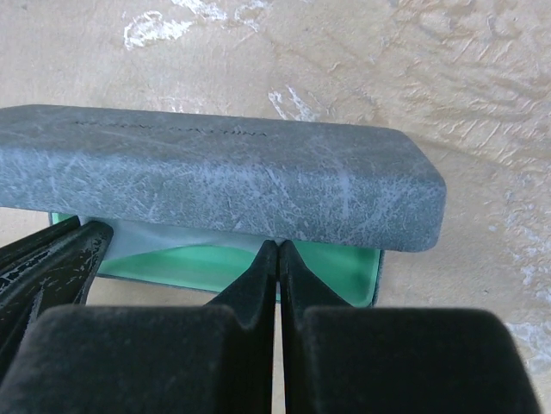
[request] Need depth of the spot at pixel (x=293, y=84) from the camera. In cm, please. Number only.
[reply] 15.1
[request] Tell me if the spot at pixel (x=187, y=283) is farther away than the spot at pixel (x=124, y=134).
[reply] Yes
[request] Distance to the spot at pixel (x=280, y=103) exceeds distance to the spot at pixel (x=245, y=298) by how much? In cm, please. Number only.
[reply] 6.9
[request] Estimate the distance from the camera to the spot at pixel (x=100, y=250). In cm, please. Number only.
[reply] 14.8
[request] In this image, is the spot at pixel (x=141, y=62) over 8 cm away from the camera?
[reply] Yes
